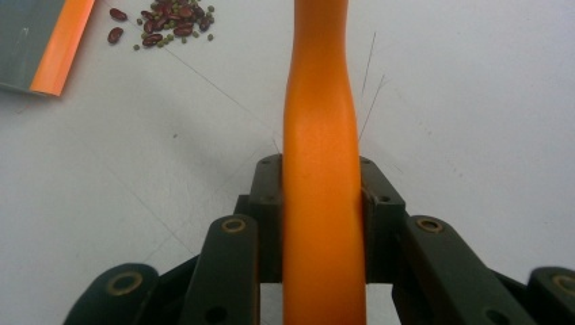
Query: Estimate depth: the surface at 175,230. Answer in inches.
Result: 7.0 in.
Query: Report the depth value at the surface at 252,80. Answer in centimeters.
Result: 22.3 cm.
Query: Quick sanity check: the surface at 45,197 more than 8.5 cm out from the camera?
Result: Yes.
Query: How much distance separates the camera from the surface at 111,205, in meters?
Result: 0.183 m.
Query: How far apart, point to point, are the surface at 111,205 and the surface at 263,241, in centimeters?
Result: 14.7 cm.
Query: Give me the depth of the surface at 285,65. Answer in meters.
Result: 0.229 m.
